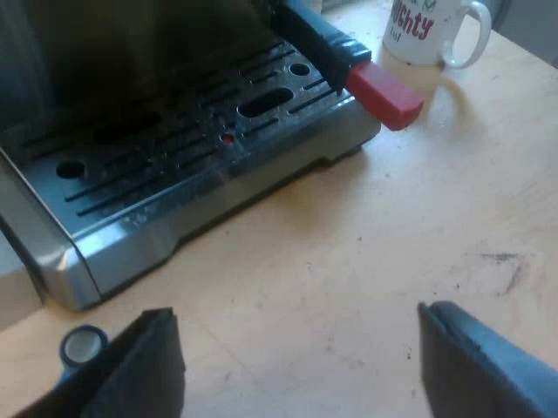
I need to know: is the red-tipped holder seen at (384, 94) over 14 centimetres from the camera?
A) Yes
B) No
A)

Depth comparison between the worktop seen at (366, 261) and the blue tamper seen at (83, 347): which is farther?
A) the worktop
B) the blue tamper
A)

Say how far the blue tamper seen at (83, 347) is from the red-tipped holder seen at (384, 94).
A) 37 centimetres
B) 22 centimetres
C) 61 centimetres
B)

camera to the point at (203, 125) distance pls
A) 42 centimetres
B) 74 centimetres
A)

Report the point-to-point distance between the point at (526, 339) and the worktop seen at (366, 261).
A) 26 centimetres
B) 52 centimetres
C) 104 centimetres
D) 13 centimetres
D)

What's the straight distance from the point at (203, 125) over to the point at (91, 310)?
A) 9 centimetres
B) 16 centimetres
B)

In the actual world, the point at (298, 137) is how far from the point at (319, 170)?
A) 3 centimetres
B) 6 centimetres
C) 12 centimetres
B)

